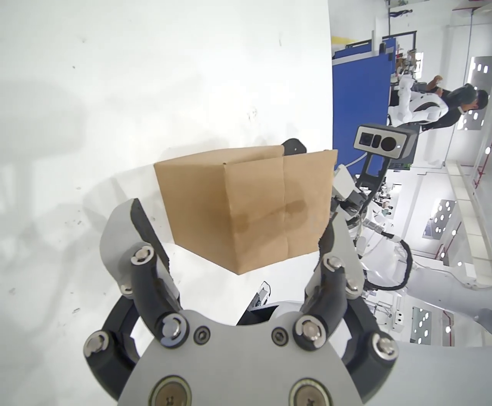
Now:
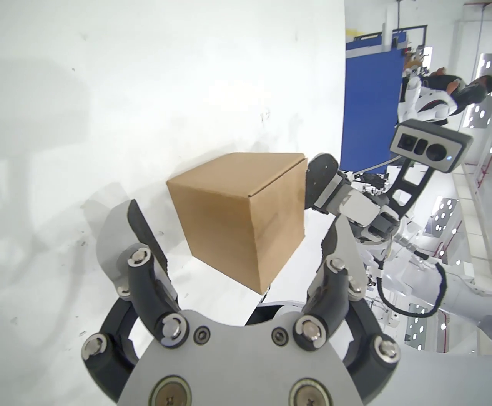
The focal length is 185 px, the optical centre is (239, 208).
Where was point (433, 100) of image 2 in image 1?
[425, 102]
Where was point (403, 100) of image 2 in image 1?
[394, 103]
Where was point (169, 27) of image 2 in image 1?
[158, 32]
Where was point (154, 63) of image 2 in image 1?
[144, 63]
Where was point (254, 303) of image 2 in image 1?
[248, 297]
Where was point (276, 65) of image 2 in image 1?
[261, 67]
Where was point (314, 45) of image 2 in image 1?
[298, 50]
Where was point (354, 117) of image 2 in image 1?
[346, 121]
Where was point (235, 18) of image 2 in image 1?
[219, 25]
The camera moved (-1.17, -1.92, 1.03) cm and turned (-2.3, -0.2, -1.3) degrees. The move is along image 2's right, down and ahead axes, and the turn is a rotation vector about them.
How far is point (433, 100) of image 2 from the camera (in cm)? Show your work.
Match in image 1: (425, 102)
Lens distortion: too large to triangulate
Depth by eye ≈ 158.3 cm
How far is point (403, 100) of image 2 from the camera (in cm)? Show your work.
Match in image 1: (394, 103)
Lens distortion: too large to triangulate
Depth by eye ≈ 160.0 cm
